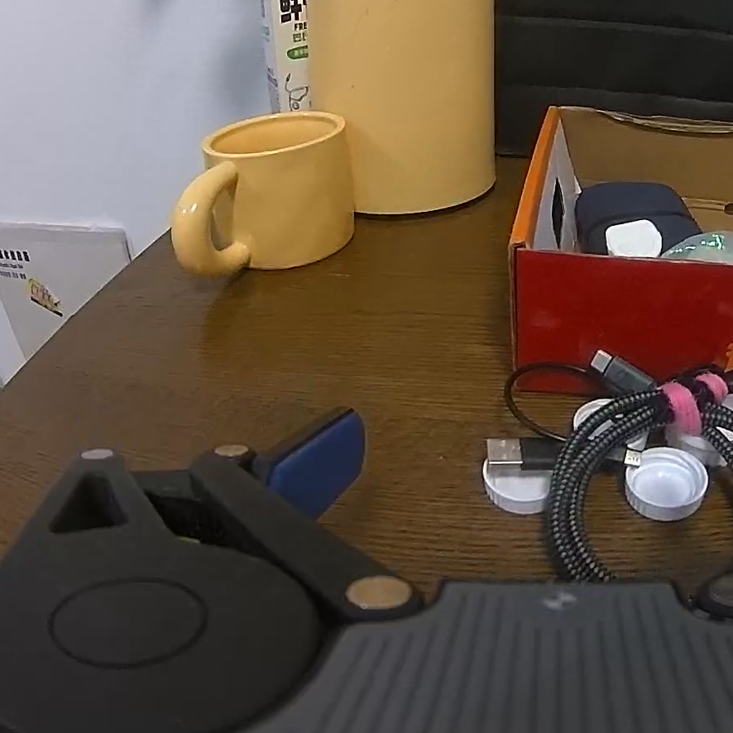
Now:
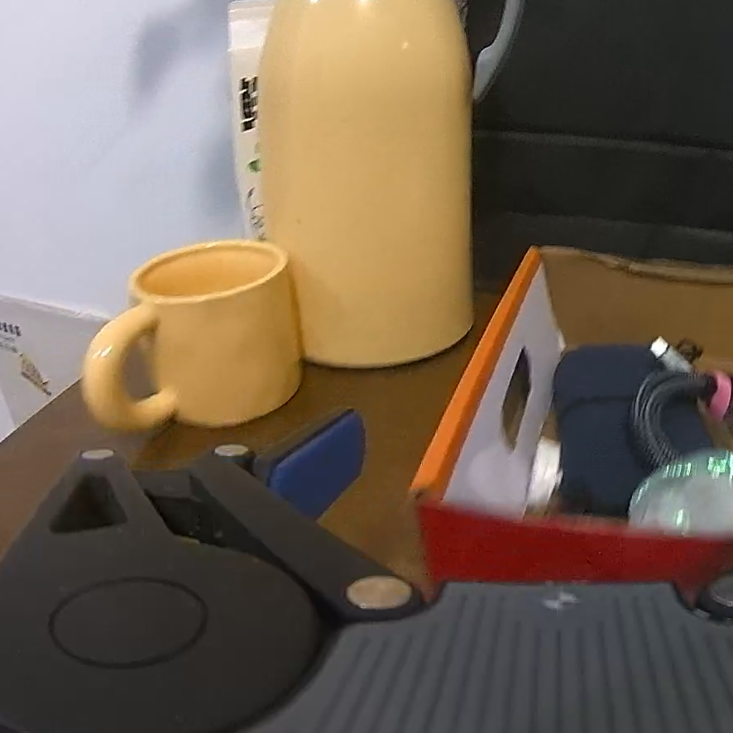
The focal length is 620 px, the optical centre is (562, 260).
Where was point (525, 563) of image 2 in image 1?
[594, 300]
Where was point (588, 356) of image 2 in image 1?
[603, 191]
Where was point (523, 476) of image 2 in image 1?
hidden
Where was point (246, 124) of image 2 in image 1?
[284, 17]
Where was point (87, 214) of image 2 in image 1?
[99, 129]
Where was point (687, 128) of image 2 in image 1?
[675, 12]
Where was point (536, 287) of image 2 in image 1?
[559, 136]
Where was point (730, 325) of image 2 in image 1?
[718, 171]
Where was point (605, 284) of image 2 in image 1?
[612, 136]
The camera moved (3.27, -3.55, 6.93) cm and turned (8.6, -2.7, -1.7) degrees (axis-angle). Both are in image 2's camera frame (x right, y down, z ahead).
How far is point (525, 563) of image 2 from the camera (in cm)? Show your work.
Match in image 1: (594, 300)
Lens distortion: too large to triangulate
Depth by eye ≈ 16.1 cm
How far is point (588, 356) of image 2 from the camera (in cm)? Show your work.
Match in image 1: (603, 191)
Lens distortion: small
Corrected for the turn = (603, 191) rotated by (-8.6, 2.7, 1.7) degrees = (633, 286)
Disparity in y = 286 − 356 = -70 px
Pixels from centre = 286 − 260 = 26 px
Depth = (focal length × move down − pixels from centre × move ahead) ÷ disparity = (620 × (-3.55) − 26 × 6.93) ÷ (-70) = (-2201 − 180.18) ÷ (-70) = -2381.18 ÷ (-70) = 34.0 cm
